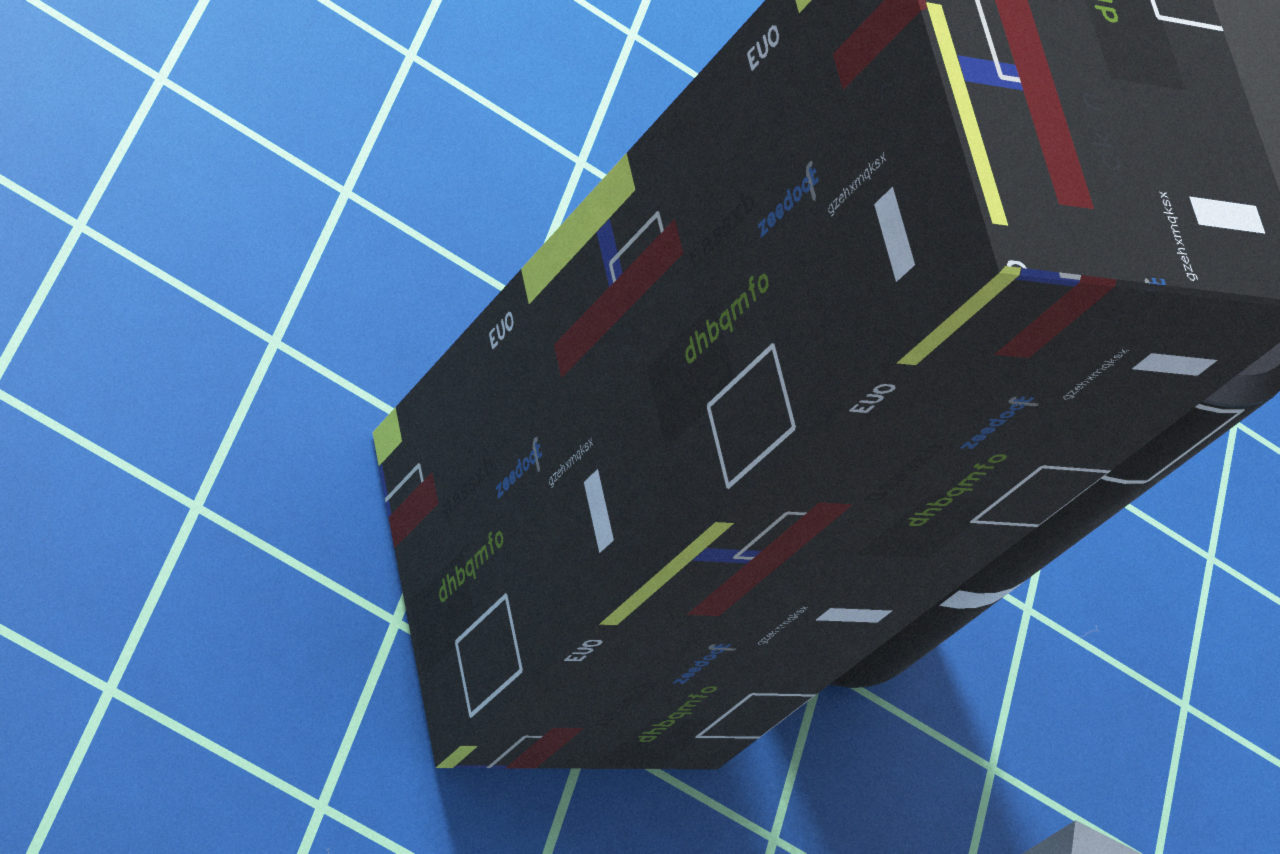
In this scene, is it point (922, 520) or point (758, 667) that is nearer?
point (922, 520)

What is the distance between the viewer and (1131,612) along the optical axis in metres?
0.696

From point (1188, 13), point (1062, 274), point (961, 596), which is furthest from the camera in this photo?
point (961, 596)

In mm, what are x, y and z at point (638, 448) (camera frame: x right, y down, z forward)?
(0, 4, 521)

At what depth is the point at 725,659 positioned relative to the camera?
1.824 feet

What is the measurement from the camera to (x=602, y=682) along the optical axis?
553 millimetres

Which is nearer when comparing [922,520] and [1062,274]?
[1062,274]

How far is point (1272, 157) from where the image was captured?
81.2 centimetres

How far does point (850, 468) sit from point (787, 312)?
0.028m

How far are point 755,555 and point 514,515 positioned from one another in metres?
0.060

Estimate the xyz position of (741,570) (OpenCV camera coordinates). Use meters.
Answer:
(0.018, 0.025, 0.519)

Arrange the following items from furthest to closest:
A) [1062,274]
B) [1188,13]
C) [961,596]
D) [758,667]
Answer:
[961,596] > [758,667] > [1188,13] > [1062,274]

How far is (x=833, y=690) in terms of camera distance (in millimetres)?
638

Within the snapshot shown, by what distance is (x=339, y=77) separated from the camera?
2.137 ft

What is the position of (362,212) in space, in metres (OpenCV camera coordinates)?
(-0.059, -0.046, 0.636)

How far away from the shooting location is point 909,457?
492 millimetres

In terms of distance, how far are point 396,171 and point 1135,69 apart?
214mm

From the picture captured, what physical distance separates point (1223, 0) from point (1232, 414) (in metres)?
0.317

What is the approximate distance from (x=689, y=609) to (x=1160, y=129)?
0.122 m

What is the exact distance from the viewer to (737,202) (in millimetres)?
499

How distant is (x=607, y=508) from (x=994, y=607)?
172 millimetres

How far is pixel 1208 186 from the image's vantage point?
0.474 metres
